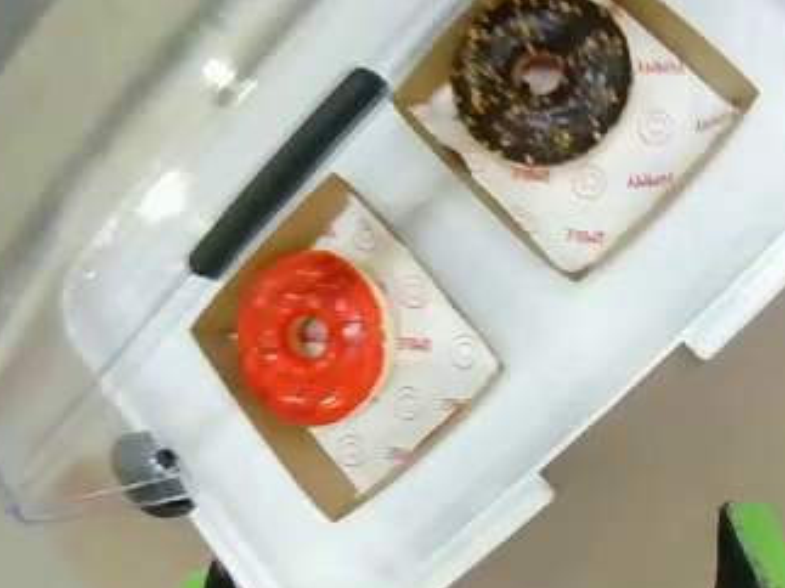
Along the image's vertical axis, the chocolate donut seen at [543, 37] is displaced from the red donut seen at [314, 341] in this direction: up.
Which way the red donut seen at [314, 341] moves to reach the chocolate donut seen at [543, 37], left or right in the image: right.
